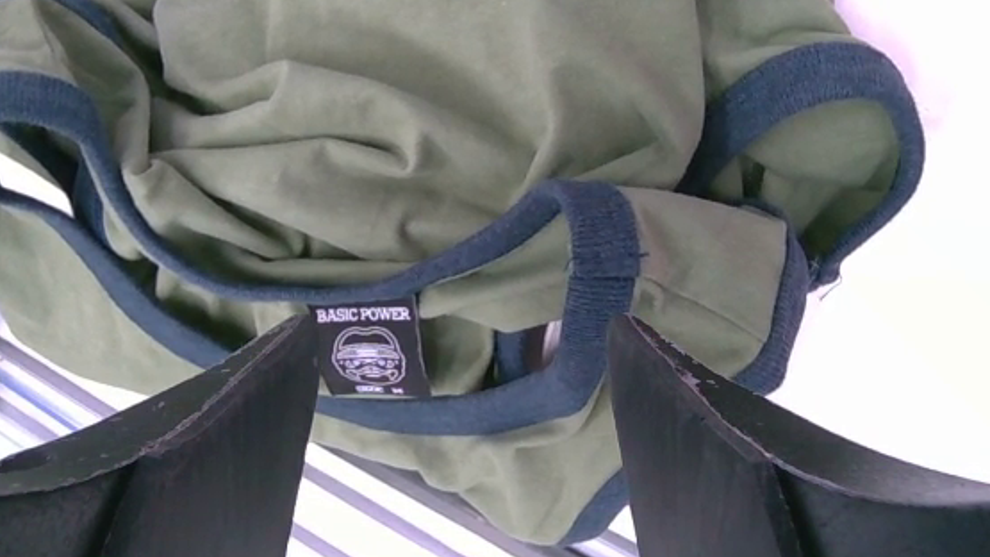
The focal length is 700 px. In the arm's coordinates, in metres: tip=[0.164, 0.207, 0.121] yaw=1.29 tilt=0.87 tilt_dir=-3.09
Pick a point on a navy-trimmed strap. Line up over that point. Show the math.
Navy-trimmed strap: at (810, 75)
Where the gripper would land: (543, 288)
Offset right in the image ≈ 0.070 m
Offset up in the image ≈ 0.059 m
Image right, in the arm's axes = (cos(yaw), sin(yaw)) = (cos(1.29), sin(1.29)) = (0.277, 0.961)
Image up, in the arm's axes = (-sin(yaw), cos(yaw)) = (-0.961, 0.277)
Move = offset right · image right + offset up · image up = 0.070 · (0.277, 0.961) + 0.059 · (-0.961, 0.277) = (-0.037, 0.084) m
Goal = tip + move = (0.164, 0.207) + (-0.037, 0.084) = (0.127, 0.291) m
Distance to move = √((-0.037)² + 0.084²) = 0.092 m
Lined up before moving (within 0.02 m)? 0.092 ≥ 0.02, so no
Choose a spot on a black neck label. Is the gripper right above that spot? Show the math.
Black neck label: at (370, 356)
Where the gripper would land: (543, 288)
Offset right in the image ≈ -0.062 m
Offset up in the image ≈ -0.027 m
Image right, in the arm's axes = (cos(yaw), sin(yaw)) = (cos(1.29), sin(1.29)) = (0.277, 0.961)
Image up, in the arm's axes = (-sin(yaw), cos(yaw)) = (-0.961, 0.277)
Move = offset right · image right + offset up · image up = -0.062 · (0.277, 0.961) + (-0.027) · (-0.961, 0.277) = (0.009, -0.067) m
Goal = tip + move = (0.164, 0.207) + (0.009, -0.067) = (0.173, 0.140) m
Distance to move = √(0.009² + (-0.067)²) = 0.068 m
Lined up (within 0.02 m)? 0.068 ≥ 0.02, so no
